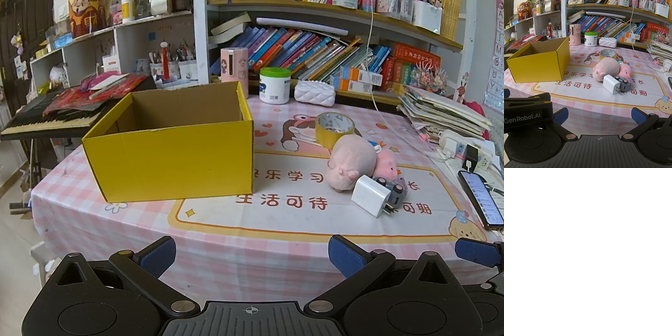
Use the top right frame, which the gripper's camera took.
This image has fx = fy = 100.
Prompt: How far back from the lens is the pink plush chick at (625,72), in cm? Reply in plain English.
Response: The distance between the lens and the pink plush chick at (625,72) is 35.3 centimetres.

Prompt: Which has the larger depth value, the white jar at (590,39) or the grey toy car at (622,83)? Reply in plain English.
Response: For the white jar at (590,39) versus the grey toy car at (622,83), the deeper object is the white jar.

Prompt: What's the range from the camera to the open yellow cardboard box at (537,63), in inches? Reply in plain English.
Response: The camera sees the open yellow cardboard box at (537,63) at a depth of 11.6 inches.

